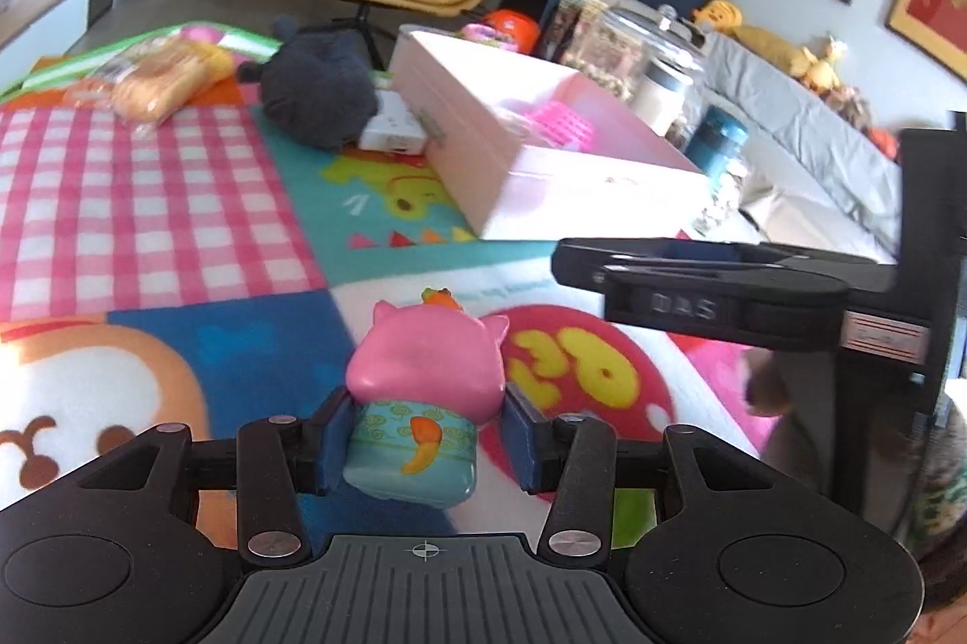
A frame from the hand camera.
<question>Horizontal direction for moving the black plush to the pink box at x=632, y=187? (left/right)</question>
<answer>right</answer>
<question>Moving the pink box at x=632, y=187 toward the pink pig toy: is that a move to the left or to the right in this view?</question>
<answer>left</answer>
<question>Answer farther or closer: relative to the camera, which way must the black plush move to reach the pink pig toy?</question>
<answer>closer</answer>
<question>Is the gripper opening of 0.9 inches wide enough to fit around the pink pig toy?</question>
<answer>No</answer>
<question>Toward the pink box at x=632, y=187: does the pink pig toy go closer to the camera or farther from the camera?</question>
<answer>farther</answer>
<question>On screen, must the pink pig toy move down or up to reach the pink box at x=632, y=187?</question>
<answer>up</answer>
